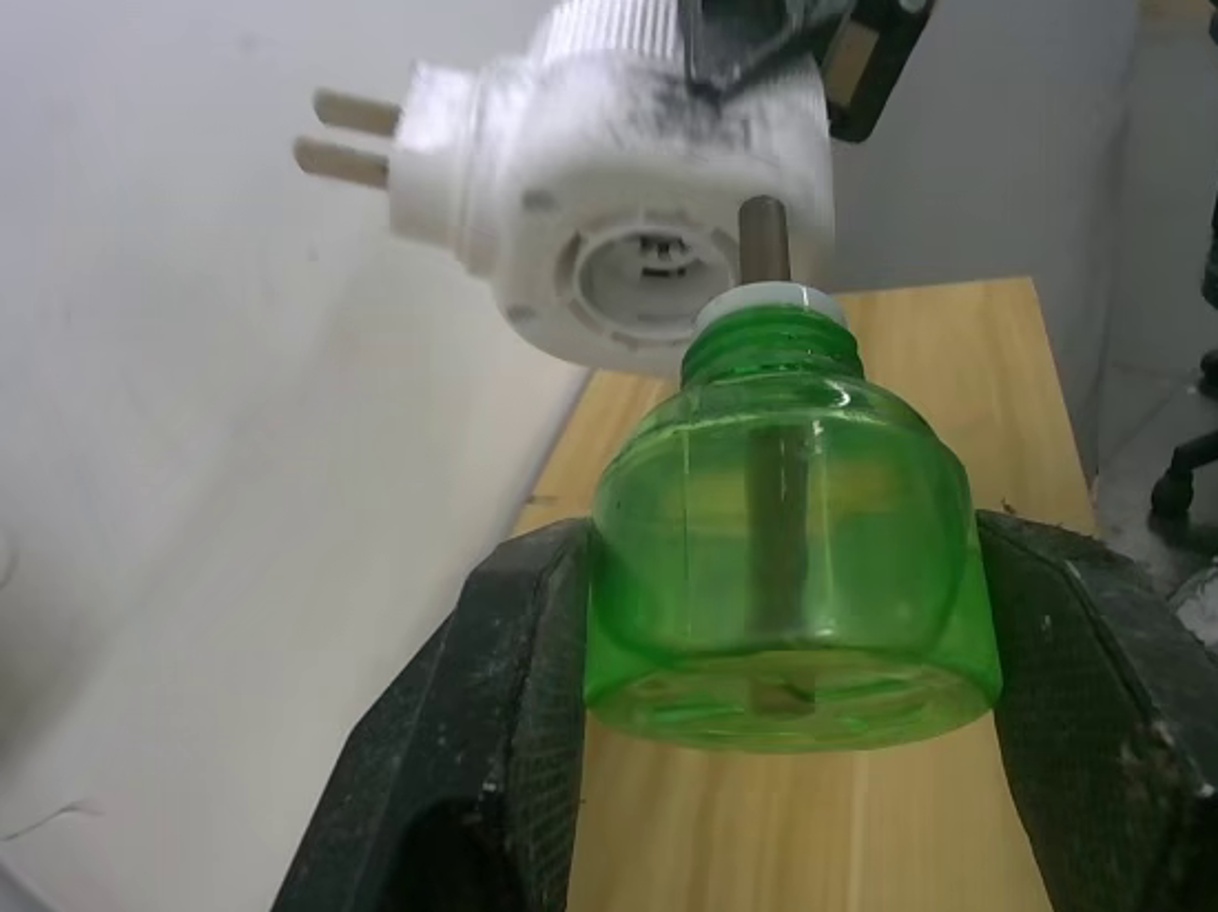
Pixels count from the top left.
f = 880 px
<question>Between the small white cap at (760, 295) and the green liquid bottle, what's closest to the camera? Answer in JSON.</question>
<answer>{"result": "green liquid bottle"}</answer>
